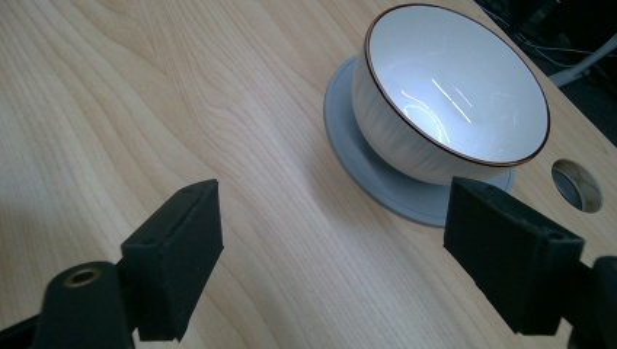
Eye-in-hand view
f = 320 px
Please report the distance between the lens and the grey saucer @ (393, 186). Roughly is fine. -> Roughly 21cm.
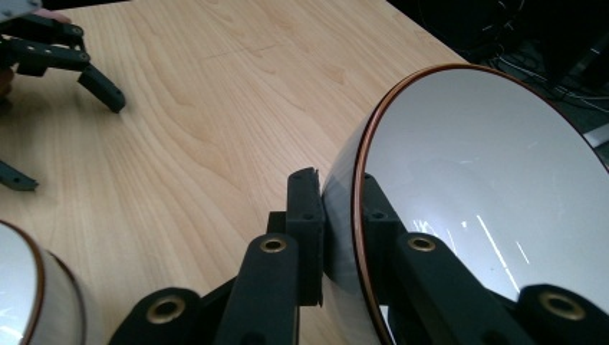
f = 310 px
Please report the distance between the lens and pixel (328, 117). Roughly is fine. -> Roughly 32cm.
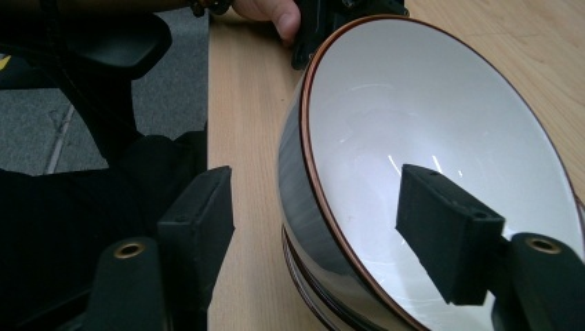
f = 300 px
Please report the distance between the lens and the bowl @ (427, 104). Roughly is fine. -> Roughly 14cm.
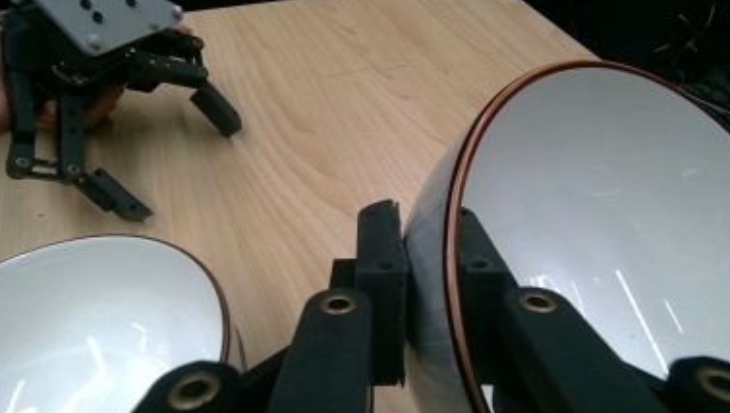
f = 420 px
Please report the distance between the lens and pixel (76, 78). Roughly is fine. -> Roughly 24cm.
